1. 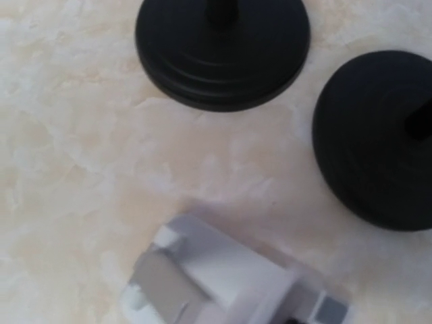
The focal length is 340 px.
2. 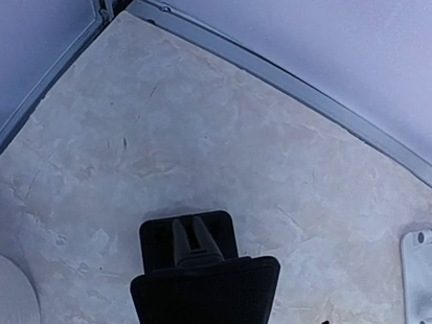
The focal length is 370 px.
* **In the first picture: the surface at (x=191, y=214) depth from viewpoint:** 18.9cm
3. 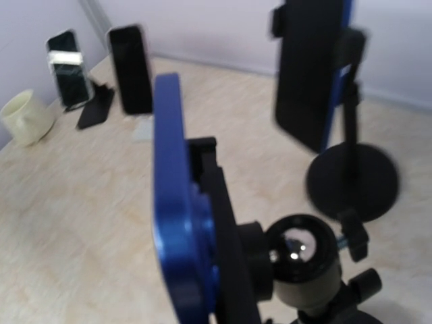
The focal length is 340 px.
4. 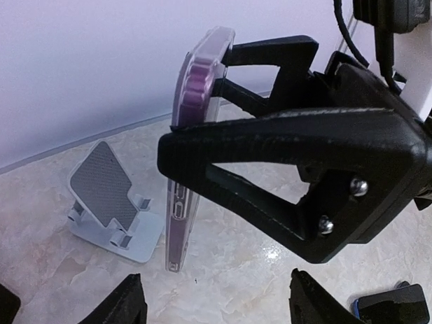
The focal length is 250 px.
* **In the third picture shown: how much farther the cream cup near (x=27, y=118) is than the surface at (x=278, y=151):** 20.4cm
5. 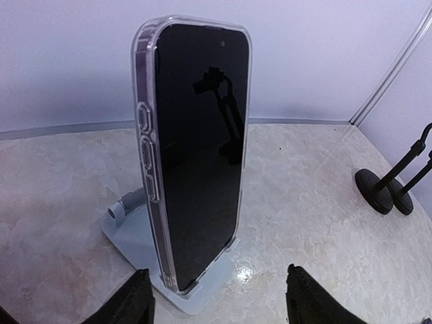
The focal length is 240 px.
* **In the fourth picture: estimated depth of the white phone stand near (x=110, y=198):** 22.4cm
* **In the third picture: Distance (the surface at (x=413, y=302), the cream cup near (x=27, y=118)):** 73.6cm
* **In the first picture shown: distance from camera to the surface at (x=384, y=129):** 18.0cm
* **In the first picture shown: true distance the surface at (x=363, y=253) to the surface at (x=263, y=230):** 5.9cm
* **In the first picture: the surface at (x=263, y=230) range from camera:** 18.6cm
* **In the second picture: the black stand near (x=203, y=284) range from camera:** 15.6cm
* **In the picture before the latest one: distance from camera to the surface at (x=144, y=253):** 25.9cm
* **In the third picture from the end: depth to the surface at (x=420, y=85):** 43.4cm
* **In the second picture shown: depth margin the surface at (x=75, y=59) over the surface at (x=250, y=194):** 5.6cm
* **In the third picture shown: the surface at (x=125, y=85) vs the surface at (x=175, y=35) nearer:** the surface at (x=125, y=85)
